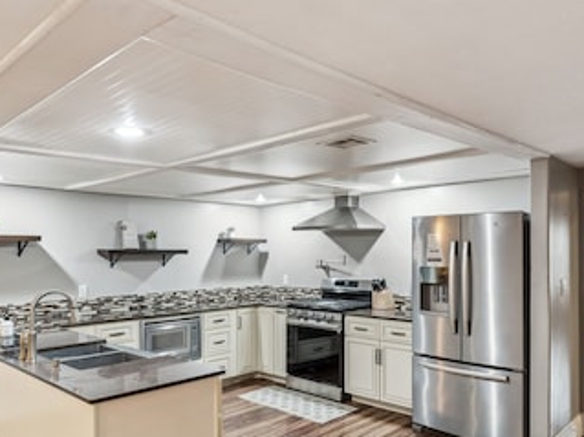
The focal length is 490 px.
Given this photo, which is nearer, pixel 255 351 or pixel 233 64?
pixel 233 64

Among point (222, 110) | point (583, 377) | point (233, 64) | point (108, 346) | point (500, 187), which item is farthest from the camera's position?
point (500, 187)

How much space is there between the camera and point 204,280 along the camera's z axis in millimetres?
6382

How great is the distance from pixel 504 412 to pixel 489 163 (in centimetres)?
193

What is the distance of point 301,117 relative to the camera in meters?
2.59

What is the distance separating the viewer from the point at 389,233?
5529 millimetres

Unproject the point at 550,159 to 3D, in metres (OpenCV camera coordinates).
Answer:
(1.86, -0.41, 3.51)

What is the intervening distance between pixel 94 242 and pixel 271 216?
2.41 metres

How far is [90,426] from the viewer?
6.68 ft

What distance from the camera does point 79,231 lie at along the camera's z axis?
530cm

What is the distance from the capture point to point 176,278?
20.1 feet

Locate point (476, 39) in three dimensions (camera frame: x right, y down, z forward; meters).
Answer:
(0.60, -0.57, 1.61)

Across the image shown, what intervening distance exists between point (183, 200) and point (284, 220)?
1370 mm

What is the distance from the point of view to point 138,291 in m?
5.75

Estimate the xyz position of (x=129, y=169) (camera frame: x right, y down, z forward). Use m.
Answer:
(-1.28, -0.37, 4.00)

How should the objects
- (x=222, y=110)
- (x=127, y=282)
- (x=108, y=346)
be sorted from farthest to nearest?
(x=127, y=282) → (x=108, y=346) → (x=222, y=110)

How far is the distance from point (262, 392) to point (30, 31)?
14.8 ft

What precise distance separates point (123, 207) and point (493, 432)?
14.4ft

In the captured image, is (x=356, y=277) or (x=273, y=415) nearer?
(x=273, y=415)

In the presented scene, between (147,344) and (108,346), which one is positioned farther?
(147,344)

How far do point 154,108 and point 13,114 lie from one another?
600mm

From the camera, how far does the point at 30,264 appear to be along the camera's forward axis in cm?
493

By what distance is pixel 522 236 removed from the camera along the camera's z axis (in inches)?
142
